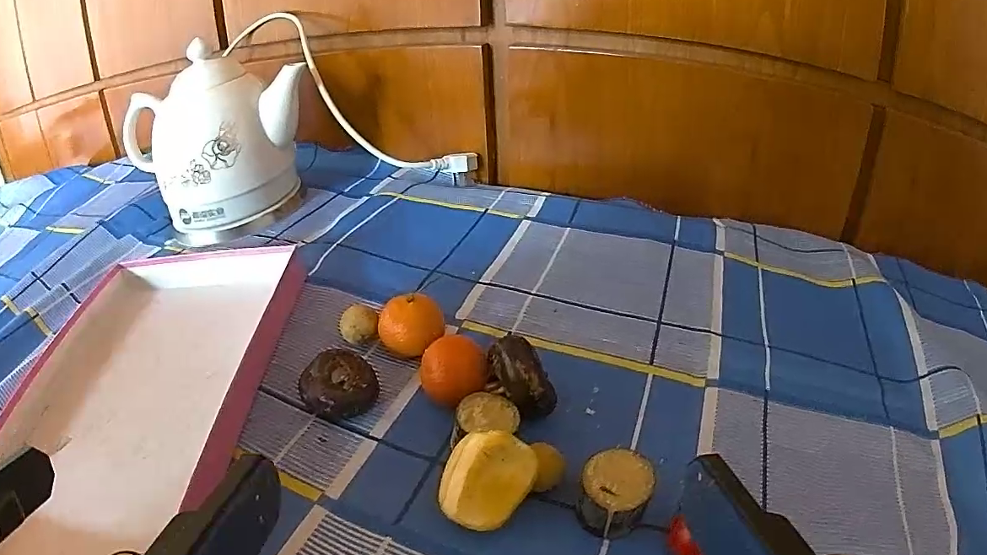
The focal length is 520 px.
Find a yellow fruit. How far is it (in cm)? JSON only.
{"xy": [492, 469], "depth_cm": 22.3}
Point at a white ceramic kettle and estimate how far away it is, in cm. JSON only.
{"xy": [220, 160], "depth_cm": 42.1}
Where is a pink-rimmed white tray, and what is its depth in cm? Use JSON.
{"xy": [136, 401], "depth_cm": 28.6}
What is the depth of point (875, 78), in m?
0.337
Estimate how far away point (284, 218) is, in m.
0.492
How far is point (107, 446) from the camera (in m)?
0.253
